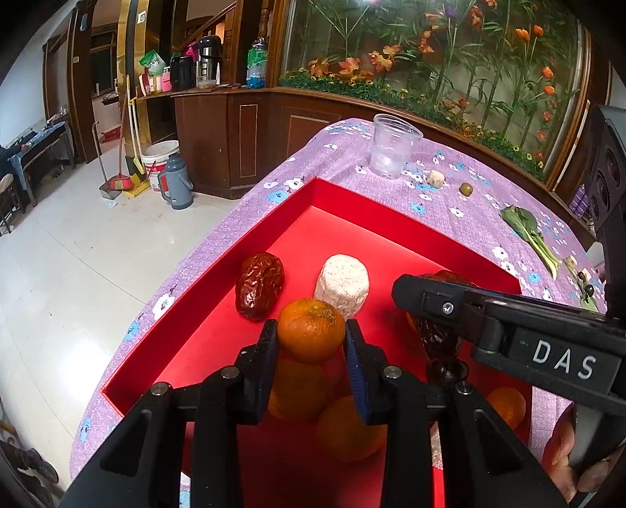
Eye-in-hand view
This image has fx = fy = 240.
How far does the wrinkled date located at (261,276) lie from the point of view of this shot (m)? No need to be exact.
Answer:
Depth: 0.14 m.
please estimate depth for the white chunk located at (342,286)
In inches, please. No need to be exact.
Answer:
It's 5 in away.
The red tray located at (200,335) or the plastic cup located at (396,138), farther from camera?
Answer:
The plastic cup is further.
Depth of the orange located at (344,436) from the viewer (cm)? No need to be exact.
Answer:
I'd say 9 cm.
